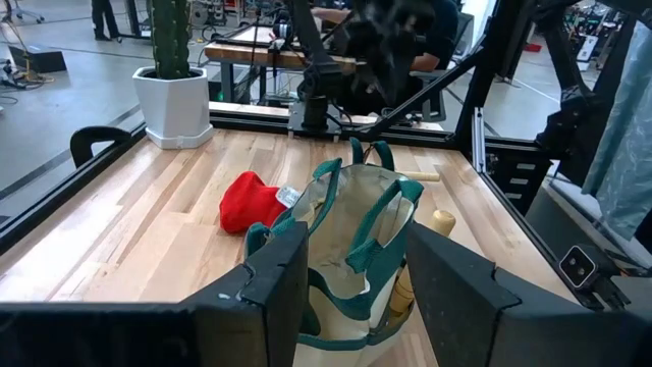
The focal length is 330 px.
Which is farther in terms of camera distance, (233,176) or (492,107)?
(492,107)

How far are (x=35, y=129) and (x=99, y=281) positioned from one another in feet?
9.688

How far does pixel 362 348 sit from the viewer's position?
23.5 cm

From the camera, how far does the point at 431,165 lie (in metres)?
0.729

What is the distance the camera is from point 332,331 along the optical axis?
228 mm

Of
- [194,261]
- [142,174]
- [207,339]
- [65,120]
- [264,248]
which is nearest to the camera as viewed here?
[207,339]

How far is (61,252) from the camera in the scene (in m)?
0.405

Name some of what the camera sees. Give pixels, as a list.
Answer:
- bag (356, 234)

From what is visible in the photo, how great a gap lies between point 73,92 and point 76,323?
4.195 m

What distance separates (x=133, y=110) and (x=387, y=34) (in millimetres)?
3197

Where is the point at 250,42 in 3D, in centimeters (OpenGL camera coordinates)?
(-43.5, 80.2, -182.9)

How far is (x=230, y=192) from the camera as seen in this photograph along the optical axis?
1.556 ft

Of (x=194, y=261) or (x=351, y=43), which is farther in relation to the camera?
(x=351, y=43)

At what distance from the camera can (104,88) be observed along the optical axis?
3.431 m

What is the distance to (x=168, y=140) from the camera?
65.6cm

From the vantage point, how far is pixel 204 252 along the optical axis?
43.4 centimetres

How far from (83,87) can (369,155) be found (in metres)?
3.865

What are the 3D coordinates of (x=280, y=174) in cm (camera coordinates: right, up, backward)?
(-9.0, 2.2, -62.7)
